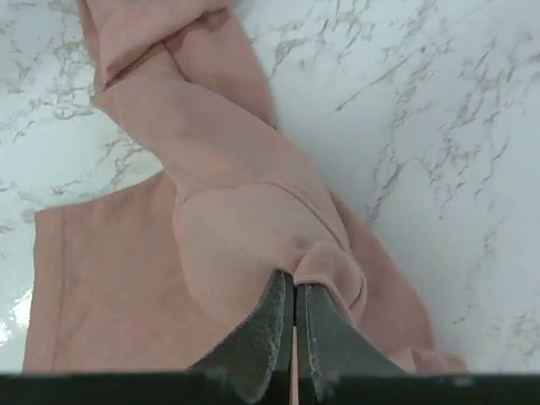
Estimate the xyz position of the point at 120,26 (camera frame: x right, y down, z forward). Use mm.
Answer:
(-119, -141, 413)

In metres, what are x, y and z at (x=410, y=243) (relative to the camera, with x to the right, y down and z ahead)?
(0.117, 0.034, 0.411)

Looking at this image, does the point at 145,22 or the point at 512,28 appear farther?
the point at 512,28

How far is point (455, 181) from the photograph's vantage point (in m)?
0.42

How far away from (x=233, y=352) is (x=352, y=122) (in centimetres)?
36.7

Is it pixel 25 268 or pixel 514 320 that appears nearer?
pixel 514 320

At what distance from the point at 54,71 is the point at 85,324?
222 millimetres

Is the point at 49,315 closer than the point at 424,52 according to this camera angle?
Yes

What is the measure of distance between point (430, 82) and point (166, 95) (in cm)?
23.1

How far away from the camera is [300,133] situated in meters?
0.43

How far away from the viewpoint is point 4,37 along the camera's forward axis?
46.5 cm

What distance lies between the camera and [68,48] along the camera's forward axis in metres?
0.46

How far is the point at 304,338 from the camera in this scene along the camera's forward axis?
9.4 cm

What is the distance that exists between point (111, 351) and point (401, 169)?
0.28 metres

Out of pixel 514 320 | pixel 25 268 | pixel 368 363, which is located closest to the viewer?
pixel 368 363

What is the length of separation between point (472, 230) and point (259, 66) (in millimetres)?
231

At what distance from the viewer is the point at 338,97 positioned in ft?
1.44

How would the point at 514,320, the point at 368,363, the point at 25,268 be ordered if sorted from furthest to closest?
1. the point at 25,268
2. the point at 514,320
3. the point at 368,363

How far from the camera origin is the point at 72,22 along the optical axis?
0.47 m

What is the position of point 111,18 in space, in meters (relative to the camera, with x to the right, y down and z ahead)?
(-0.127, -0.148, 0.416)

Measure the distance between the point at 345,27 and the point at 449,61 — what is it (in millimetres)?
98

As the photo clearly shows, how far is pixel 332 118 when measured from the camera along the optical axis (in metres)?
0.43

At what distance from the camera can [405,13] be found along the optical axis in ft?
1.48
